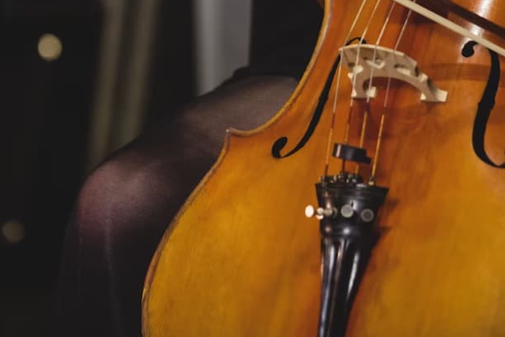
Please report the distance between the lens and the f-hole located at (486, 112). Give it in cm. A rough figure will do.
approximately 103 cm

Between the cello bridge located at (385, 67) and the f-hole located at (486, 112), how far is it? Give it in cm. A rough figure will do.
approximately 9 cm

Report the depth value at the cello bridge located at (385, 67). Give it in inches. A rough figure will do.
approximately 41 in

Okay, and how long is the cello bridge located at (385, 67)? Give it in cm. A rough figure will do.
approximately 9 cm

